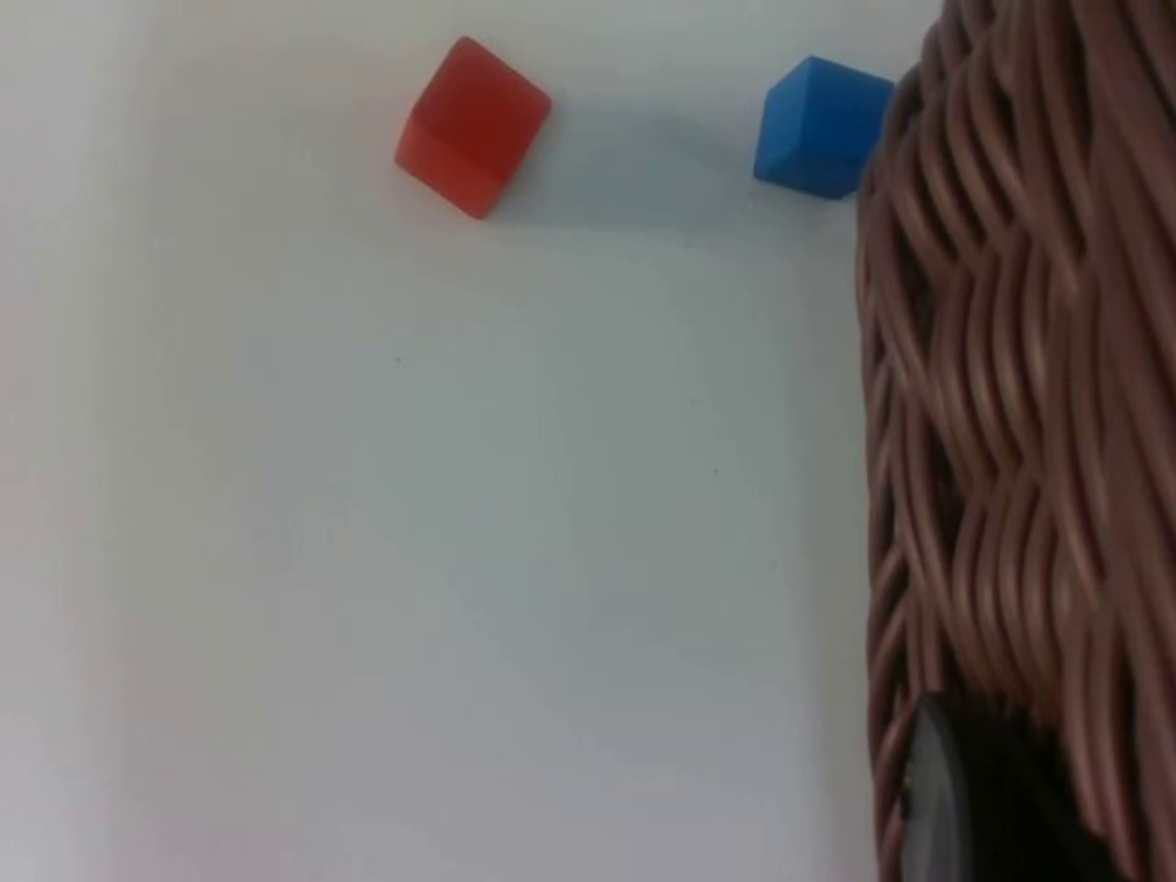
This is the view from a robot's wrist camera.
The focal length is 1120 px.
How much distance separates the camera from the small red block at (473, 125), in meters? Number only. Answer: 0.291
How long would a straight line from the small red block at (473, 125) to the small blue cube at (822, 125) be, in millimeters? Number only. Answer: 104
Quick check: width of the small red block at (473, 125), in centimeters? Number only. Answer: 3.0
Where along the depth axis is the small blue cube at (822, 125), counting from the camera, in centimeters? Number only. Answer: 32.7
